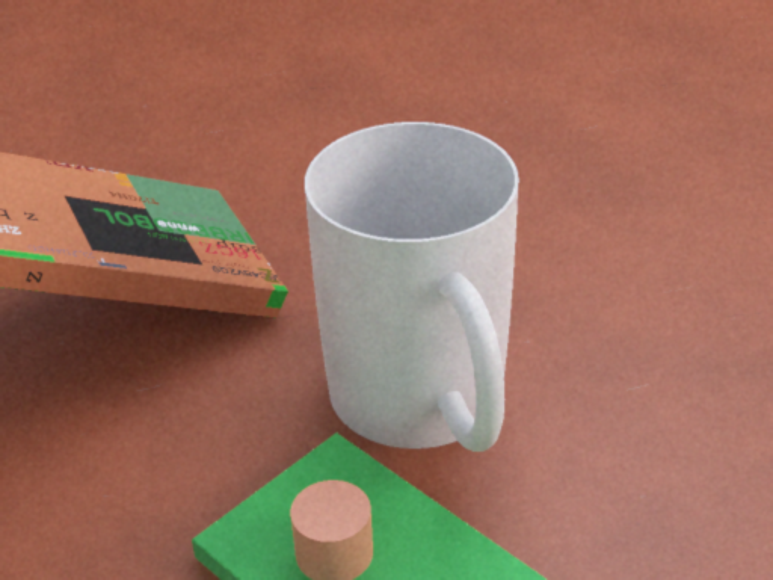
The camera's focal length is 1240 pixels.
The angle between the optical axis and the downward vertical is 51 deg.
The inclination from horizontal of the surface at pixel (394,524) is 0 deg.
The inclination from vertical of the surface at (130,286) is 0 deg.
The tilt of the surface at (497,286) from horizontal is 89 deg.
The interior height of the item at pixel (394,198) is 9.6 cm.
